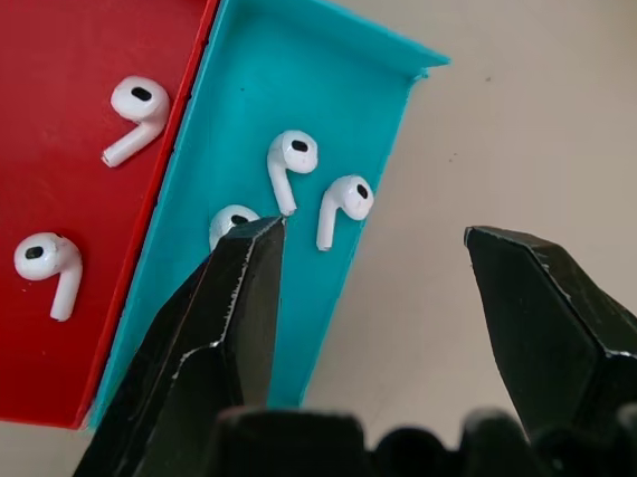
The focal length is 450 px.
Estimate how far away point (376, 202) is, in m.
0.177
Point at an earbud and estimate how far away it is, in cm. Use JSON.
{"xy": [45, 254], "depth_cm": 13.8}
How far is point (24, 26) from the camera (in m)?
0.136
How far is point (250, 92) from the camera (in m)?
0.159
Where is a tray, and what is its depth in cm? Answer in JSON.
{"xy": [97, 12], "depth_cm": 14.2}
